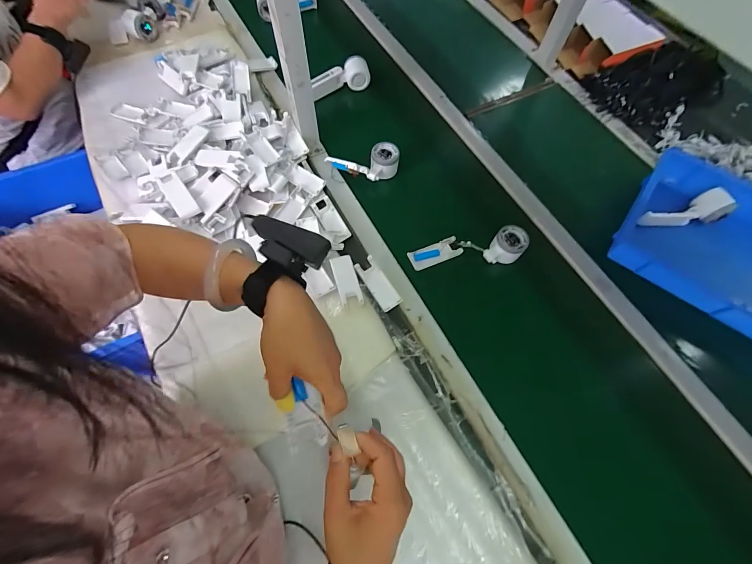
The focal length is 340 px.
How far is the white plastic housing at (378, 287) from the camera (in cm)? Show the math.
Edge pixels: (358, 263), (390, 310)
Actual size ~ 10.5 cm
Size in the image = sqrt((390 - 358)**2 + (310 - 263)**2) = 57 px
Depth = focal length * actual size / size in the image = 340 * 10.5 / 57 = 62.6 cm
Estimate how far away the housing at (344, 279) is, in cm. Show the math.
Edge pixels: (345, 255), (360, 302)
Actual size ~ 8.9 cm
Size in the image = sqrt((360 - 345)**2 + (302 - 255)**2) = 49 px
Depth = focal length * actual size / size in the image = 340 * 8.9 / 49 = 61.8 cm
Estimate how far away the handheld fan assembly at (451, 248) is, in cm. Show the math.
Edge pixels: (410, 263), (529, 239)
Actual size ~ 23.0 cm
Size in the image = sqrt((529 - 410)**2 + (263 - 239)**2) = 121 px
Depth = focal length * actual size / size in the image = 340 * 23.0 / 121 = 64.6 cm
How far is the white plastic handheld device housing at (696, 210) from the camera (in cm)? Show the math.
Edge pixels: (637, 225), (729, 193)
Actual size ~ 20.0 cm
Size in the image = sqrt((729 - 637)**2 + (225 - 193)**2) = 97 px
Depth = focal length * actual size / size in the image = 340 * 20.0 / 97 = 70.1 cm
